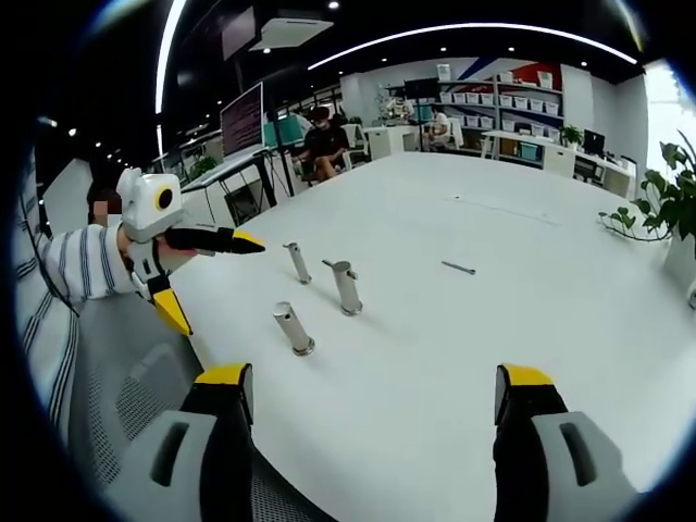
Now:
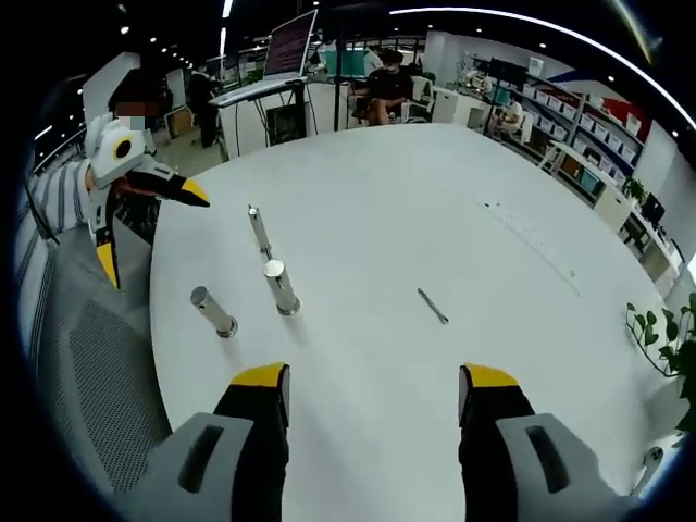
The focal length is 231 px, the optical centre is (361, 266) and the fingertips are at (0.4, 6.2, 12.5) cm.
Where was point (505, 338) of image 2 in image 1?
[520, 268]
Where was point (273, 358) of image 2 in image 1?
[360, 352]
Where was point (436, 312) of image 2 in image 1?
[464, 269]
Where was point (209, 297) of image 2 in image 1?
[291, 309]
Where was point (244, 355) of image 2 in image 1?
[332, 362]
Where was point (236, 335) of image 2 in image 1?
[314, 350]
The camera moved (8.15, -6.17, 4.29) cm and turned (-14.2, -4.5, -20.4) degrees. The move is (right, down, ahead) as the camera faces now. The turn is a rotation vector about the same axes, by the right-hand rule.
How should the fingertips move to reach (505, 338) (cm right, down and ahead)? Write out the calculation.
In image 1: (520, 268)
Lens distortion: significant, but it mostly cancels in the depth
Without the rotation = (520, 268) rotated by (14.2, 4.5, 20.4) degrees = (546, 272)
Disparity in y = 272 - 338 = -66 px
Pixels from centre = 272 - 266 = 6 px
Depth = (focal length * move down - pixels from centre * move ahead) / disparity = (231 * (-6.17) - 6 * 4.29) / (-66) = (-1425.27 - 25.74) / (-66) = -1451.01 / (-66) = 22.0 cm
Right of the camera ≈ 16.5 cm
Down from the camera ≈ 8.4 cm
Offset = (right, down, depth) - fingertips = (16.5, 8.4, 22.0) - (0.4, 6.2, 12.5) = (16.1, 2.2, 9.5) cm
Between the fingers? no
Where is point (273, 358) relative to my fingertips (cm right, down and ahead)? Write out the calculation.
In image 1: (360, 352)
Lens distortion: too large to triangulate
Estimated depth ≈ 19.6 cm
Right of the camera ≈ -8.4 cm
Down from the camera ≈ 8.8 cm
Offset = (right, down, depth) - fingertips = (-8.4, 8.8, 19.6) - (0.4, 6.2, 12.5) = (-8.8, 2.6, 7.1) cm
Between the fingers? no
